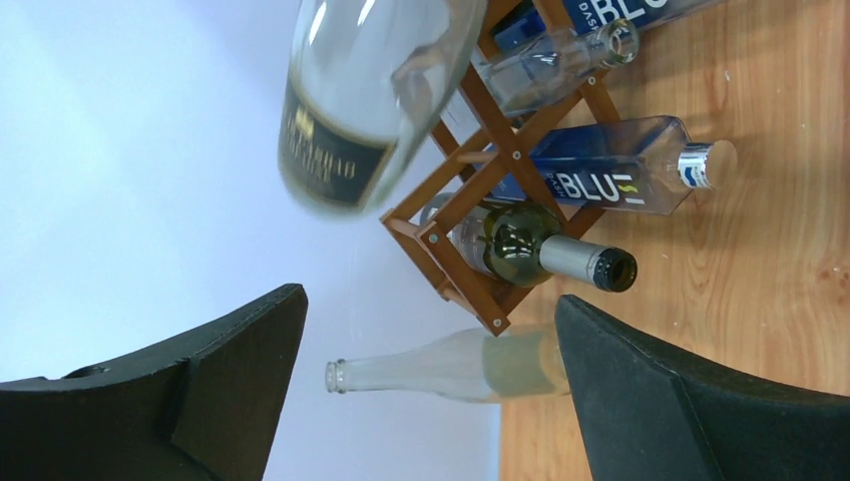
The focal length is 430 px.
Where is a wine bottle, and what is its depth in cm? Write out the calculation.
Pixel: (511, 245)
Opposite edges: (528, 286), (557, 219)
Span in pixels = √((557 - 528)² + (286 - 219)²) = 73 px
True span ≈ 6.1 cm
Distance from the camera = focal length × true span / span in pixels = 430 × 6.1 / 73 = 35.9 cm
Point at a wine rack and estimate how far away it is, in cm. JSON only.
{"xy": [488, 298], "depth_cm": 39.1}
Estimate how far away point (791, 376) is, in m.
0.313
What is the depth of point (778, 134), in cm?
32.6
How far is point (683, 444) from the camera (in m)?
0.073
